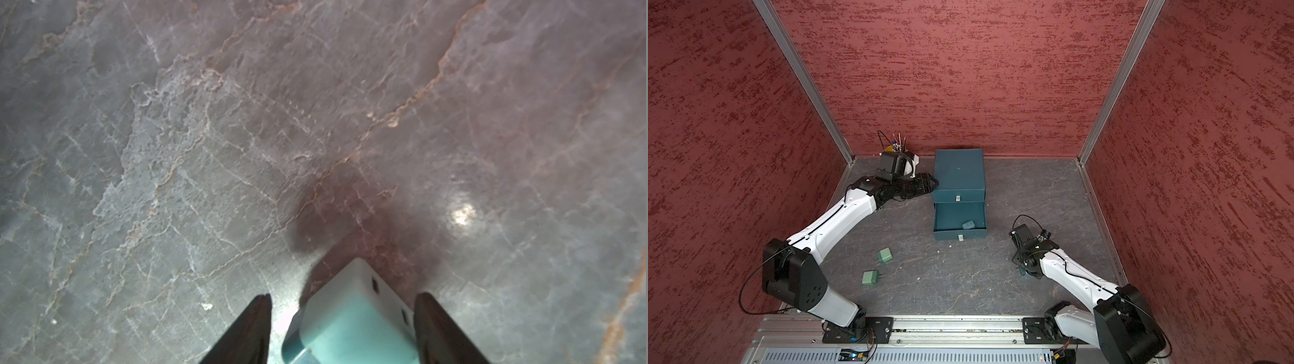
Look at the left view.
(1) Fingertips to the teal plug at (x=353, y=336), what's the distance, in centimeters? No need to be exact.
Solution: The fingertips are 1 centimeter from the teal plug at (x=353, y=336).
